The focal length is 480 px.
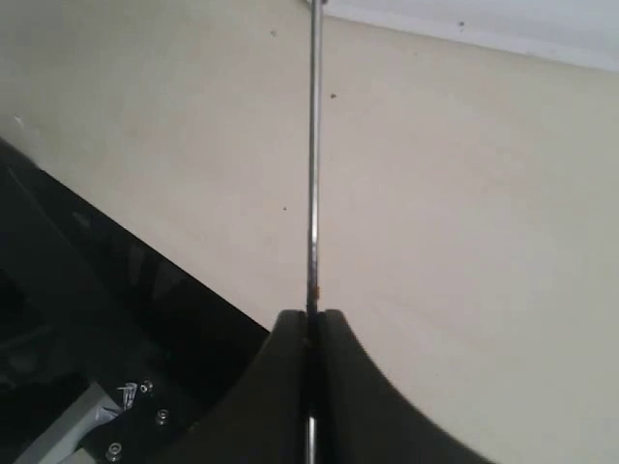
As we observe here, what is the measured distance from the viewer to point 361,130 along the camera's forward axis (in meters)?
0.268

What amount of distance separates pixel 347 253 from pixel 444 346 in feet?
0.245

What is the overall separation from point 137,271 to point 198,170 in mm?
156

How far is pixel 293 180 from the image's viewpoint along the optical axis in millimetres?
297

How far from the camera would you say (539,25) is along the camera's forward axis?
214mm

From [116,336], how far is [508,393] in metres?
0.381

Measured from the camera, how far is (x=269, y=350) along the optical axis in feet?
0.308

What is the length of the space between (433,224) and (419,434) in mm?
198

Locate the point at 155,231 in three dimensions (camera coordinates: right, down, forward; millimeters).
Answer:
(-118, 14, 370)

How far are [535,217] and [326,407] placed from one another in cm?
18.0

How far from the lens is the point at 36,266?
46.2 cm

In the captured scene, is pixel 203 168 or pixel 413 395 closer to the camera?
pixel 413 395

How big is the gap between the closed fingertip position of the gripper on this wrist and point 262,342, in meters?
0.233

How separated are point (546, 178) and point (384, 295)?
0.354 feet

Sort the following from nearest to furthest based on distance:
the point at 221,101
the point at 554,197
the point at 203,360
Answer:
the point at 554,197, the point at 221,101, the point at 203,360

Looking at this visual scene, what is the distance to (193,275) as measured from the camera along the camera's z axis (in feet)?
1.176

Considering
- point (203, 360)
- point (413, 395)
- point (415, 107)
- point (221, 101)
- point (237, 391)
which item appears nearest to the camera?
point (237, 391)

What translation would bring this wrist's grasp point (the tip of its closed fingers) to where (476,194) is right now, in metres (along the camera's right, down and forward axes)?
(0.084, -0.043, 0.122)

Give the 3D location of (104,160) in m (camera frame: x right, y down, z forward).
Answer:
(-0.162, -0.042, 0.384)

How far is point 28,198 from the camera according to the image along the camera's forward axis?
16.72 inches

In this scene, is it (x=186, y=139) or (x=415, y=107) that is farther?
(x=186, y=139)

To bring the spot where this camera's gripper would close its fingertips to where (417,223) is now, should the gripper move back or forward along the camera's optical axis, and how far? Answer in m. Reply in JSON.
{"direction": "forward", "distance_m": 0.141}

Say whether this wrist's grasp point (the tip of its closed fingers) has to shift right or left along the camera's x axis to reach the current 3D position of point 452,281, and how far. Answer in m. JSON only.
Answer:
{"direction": "right", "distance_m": 0.076}

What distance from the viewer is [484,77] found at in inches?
9.09

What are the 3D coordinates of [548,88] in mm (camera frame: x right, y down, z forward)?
(109, -56, 218)

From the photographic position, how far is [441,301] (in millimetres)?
262

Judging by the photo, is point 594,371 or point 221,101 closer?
point 594,371
